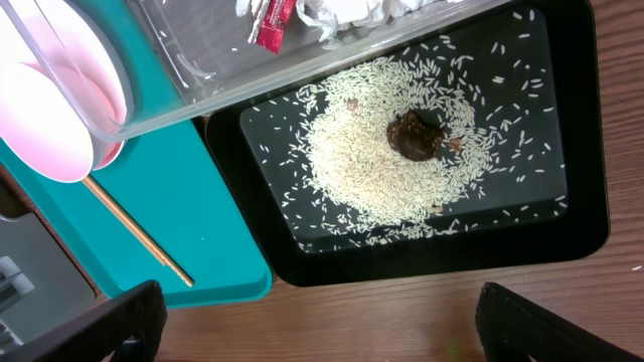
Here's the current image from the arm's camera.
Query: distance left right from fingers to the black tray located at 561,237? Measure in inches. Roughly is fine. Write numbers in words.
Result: right seven inches
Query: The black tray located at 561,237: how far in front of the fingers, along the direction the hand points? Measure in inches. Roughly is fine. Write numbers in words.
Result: six inches
